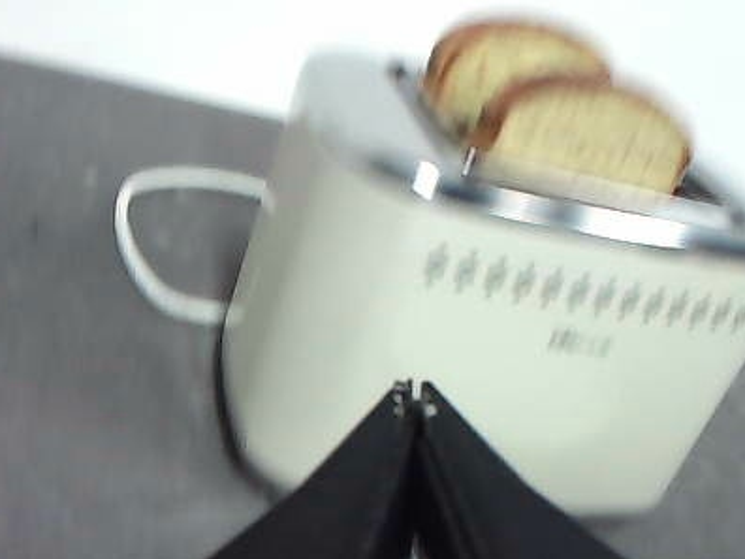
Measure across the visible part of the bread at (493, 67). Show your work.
True size: about 7.6 cm
Edges: (425, 95), (574, 35)
Apparent size = sqrt((574 - 425)^2 + (95 - 35)^2) = 161 px
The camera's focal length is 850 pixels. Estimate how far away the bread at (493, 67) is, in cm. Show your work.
Depth = focal length * true size / apparent size = 850 * 7.6 / 161 = 40.1 cm
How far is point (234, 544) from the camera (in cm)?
8.4
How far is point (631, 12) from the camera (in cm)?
86.4
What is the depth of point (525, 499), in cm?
9.3
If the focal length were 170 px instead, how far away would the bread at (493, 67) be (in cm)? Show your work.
Depth = focal length * true size / apparent size = 170 * 7.6 / 161 = 8.0 cm
